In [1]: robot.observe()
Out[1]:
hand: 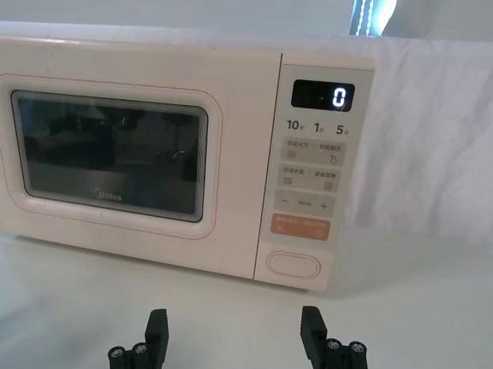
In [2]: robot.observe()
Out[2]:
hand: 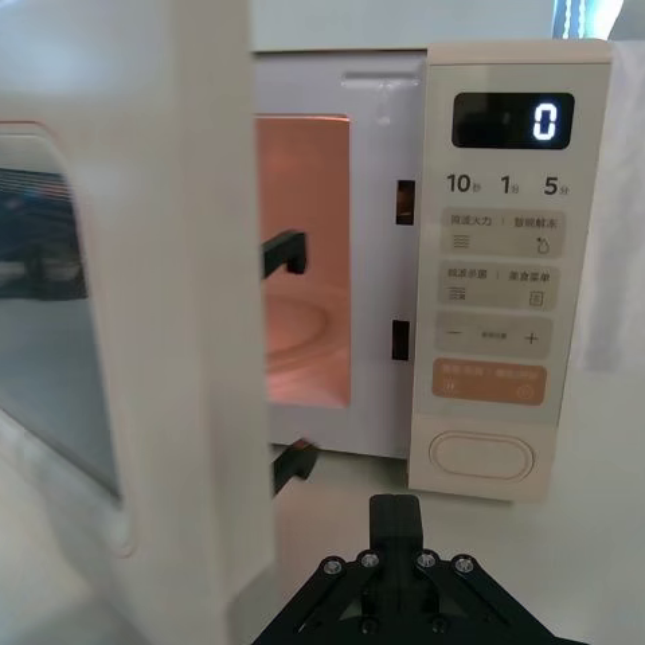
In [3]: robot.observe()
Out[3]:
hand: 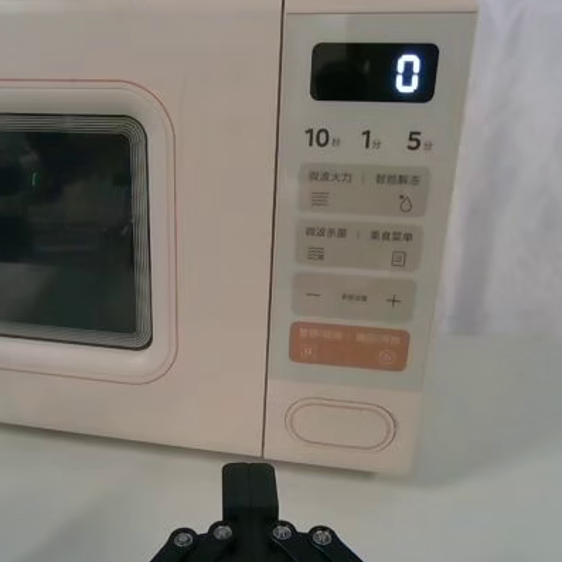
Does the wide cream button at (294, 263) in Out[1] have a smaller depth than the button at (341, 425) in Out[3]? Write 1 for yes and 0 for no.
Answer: 0
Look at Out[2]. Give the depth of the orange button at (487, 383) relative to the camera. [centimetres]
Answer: 27.9 centimeters.
